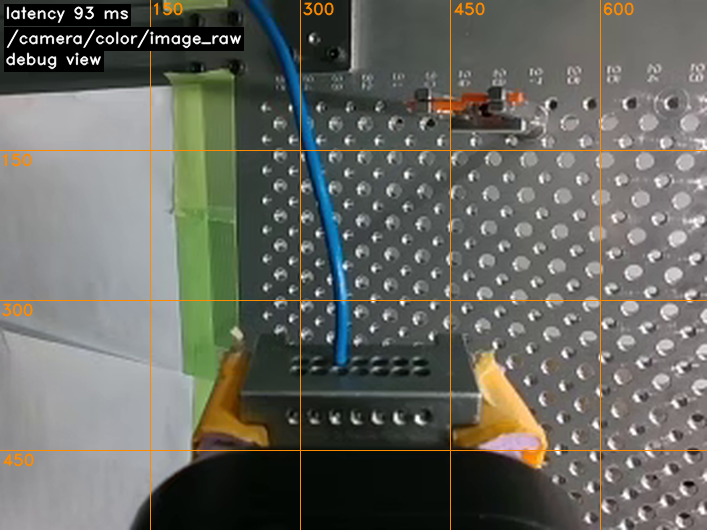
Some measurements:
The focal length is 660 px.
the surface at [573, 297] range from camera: 38.2 cm
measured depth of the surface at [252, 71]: 43.8 cm
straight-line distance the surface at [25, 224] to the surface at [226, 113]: 21.5 cm
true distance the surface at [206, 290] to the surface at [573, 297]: 25.1 cm
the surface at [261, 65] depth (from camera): 43.5 cm
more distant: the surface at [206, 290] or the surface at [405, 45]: The surface at [206, 290]
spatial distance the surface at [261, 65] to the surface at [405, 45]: 9.7 cm
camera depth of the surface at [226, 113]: 45.1 cm
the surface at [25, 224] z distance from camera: 54.4 cm
